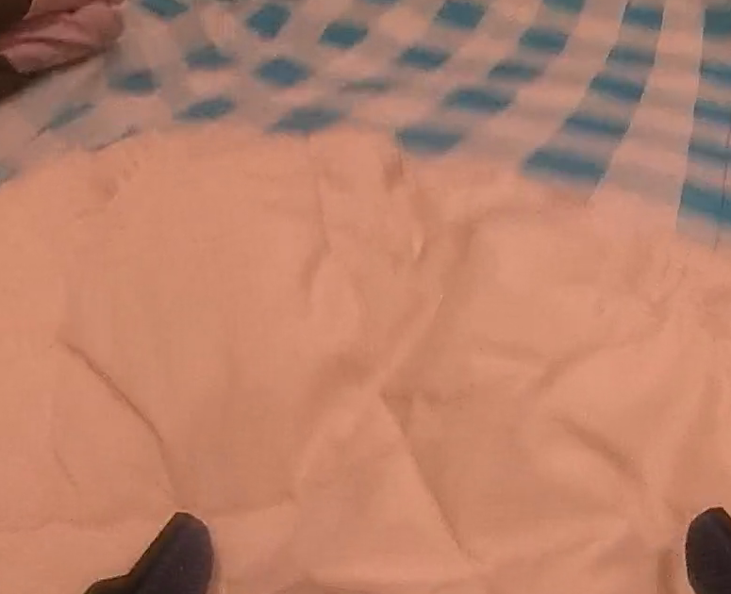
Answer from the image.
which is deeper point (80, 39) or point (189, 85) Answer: point (189, 85)
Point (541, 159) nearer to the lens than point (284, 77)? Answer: yep
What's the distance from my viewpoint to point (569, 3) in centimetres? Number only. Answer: 69.8
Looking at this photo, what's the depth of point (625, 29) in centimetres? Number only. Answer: 64.9
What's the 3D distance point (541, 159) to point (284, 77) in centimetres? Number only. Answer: 33.0
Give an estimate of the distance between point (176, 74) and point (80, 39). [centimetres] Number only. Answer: 11.9
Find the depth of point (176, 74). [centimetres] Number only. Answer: 57.9
